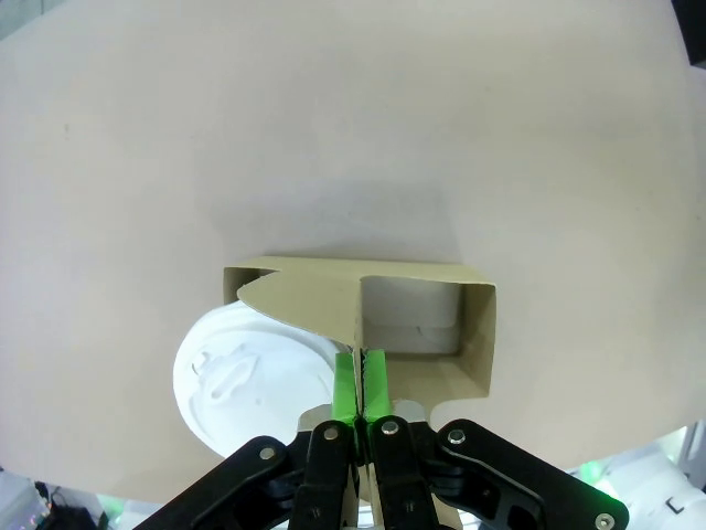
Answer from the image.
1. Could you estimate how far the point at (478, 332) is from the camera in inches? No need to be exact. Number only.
13
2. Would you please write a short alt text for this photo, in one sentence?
A robotic gripper with green-tipped fingers holds part of an open cardboard container beside a white disc on a pale surface.
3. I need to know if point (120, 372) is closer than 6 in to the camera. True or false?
False
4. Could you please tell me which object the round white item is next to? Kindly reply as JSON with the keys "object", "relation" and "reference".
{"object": "round white item", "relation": "next to", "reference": "cardboard box"}
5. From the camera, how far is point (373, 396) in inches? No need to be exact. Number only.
5
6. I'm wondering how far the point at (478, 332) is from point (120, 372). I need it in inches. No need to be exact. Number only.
14
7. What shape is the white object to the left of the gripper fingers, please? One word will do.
Round
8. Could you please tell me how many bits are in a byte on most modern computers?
Eight bits
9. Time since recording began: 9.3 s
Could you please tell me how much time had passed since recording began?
9.3 seconds
